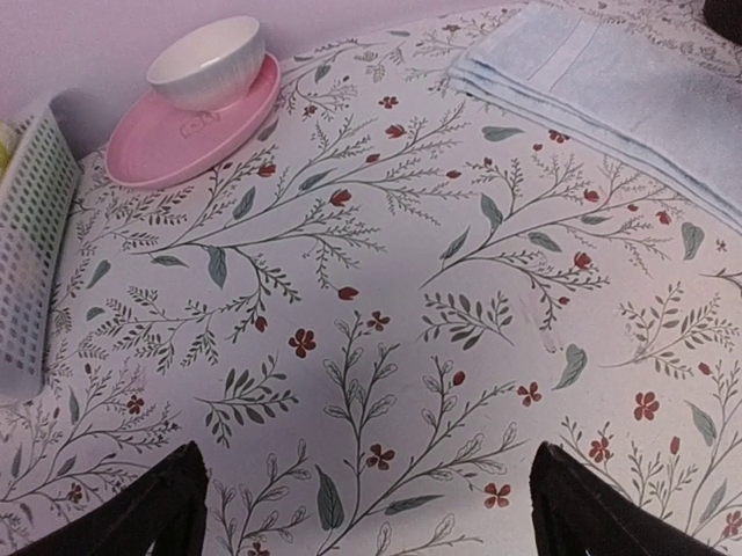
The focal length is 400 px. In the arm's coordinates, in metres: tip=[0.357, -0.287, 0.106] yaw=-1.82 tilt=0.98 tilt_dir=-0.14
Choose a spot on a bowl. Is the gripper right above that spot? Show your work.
Bowl: at (204, 72)
Where the gripper would land: (401, 474)
Error right in the picture ≈ -0.142 m
Error up in the picture ≈ 0.284 m
Picture right, in the arm's axes = (cos(yaw), sin(yaw)) = (cos(-1.82), sin(-1.82)) = (-0.247, -0.969)
Picture up, in the arm's axes = (-sin(yaw), cos(yaw)) = (0.969, -0.247)
Move = error right × picture right + error up × picture up = -0.142 × (-0.247, -0.969) + 0.284 × (0.969, -0.247) = (0.310, 0.067) m
Target = tip + move = (0.357, -0.287) + (0.310, 0.067) = (0.667, -0.220) m
Length of the move = √(0.310² + 0.067²) = 0.317 m
Lined up (within 0.02 m)? 0.317 ≥ 0.02, so no
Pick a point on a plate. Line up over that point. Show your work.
Plate: at (164, 145)
Where the gripper would land: (401, 474)
Error right in the picture ≈ -0.222 m
Error up in the picture ≈ 0.282 m
Picture right, in the arm's axes = (cos(yaw), sin(yaw)) = (cos(-1.82), sin(-1.82)) = (-0.247, -0.969)
Picture up, in the arm's axes = (-sin(yaw), cos(yaw)) = (0.969, -0.247)
Move = error right × picture right + error up × picture up = -0.222 × (-0.247, -0.969) + 0.282 × (0.969, -0.247) = (0.328, 0.145) m
Target = tip + move = (0.357, -0.287) + (0.328, 0.145) = (0.685, -0.142) m
Length of the move = √(0.328² + 0.145²) = 0.359 m
Already lined up (within 0.02 m)? 0.359 ≥ 0.02, so no
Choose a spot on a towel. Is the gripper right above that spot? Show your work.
Towel: at (570, 72)
Where the gripper would land: (401, 474)
Error right in the picture ≈ 0.174 m
Error up in the picture ≈ 0.305 m
Picture right, in the arm's axes = (cos(yaw), sin(yaw)) = (cos(-1.82), sin(-1.82)) = (-0.247, -0.969)
Picture up, in the arm's axes = (-sin(yaw), cos(yaw)) = (0.969, -0.247)
Move = error right × picture right + error up × picture up = 0.174 × (-0.247, -0.969) + 0.305 × (0.969, -0.247) = (0.253, -0.244) m
Target = tip + move = (0.357, -0.287) + (0.253, -0.244) = (0.610, -0.531) m
Length of the move = √(0.253² + (-0.244)²) = 0.351 m
Lined up (within 0.02 m)? 0.351 ≥ 0.02, so no
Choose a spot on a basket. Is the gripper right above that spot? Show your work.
Basket: at (42, 174)
Where the gripper would land: (401, 474)
Error right in the picture ≈ -0.324 m
Error up in the picture ≈ 0.222 m
Picture right, in the arm's axes = (cos(yaw), sin(yaw)) = (cos(-1.82), sin(-1.82)) = (-0.247, -0.969)
Picture up, in the arm's axes = (-sin(yaw), cos(yaw)) = (0.969, -0.247)
Move = error right × picture right + error up × picture up = -0.324 × (-0.247, -0.969) + 0.222 × (0.969, -0.247) = (0.295, 0.259) m
Target = tip + move = (0.357, -0.287) + (0.295, 0.259) = (0.652, -0.028) m
Length of the move = √(0.295² + 0.259²) = 0.393 m
Lined up (within 0.02 m)? 0.393 ≥ 0.02, so no
